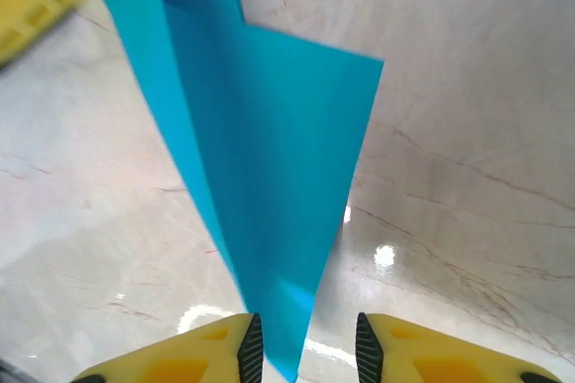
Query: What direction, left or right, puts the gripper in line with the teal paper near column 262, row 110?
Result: left
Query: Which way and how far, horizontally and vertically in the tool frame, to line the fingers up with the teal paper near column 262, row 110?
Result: left by 13 mm, up by 43 mm
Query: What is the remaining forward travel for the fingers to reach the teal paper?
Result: 40 mm
